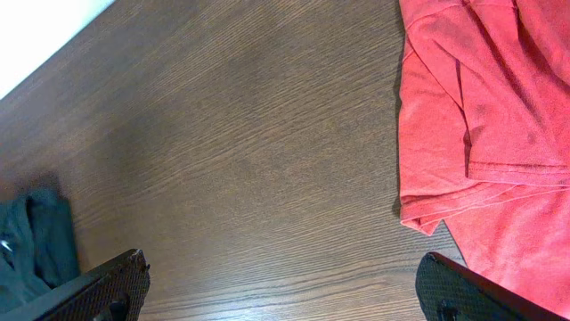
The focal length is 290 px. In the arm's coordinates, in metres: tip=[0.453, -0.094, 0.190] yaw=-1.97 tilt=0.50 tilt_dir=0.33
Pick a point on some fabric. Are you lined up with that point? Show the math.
Fabric: at (484, 135)
Spot straight below the gripper: (354, 184)
Error right in the image ≈ 0.102 m
Error up in the image ≈ 0.047 m
Image right, in the arm's axes = (cos(yaw), sin(yaw)) = (cos(-1.97), sin(-1.97)) = (-0.389, -0.921)
Image up, in the arm's axes = (-sin(yaw), cos(yaw)) = (0.921, -0.389)
Move = error right · image right + error up · image up = 0.102 · (-0.389, -0.921) + 0.047 · (0.921, -0.389) = (0.004, -0.112) m
Target = tip + move = (0.453, -0.094) + (0.004, -0.112) = (0.457, -0.206) m
Distance to move = √(0.004² + (-0.112)²) = 0.112 m
Lined up (within 0.02 m)? 0.112 ≥ 0.02, so no
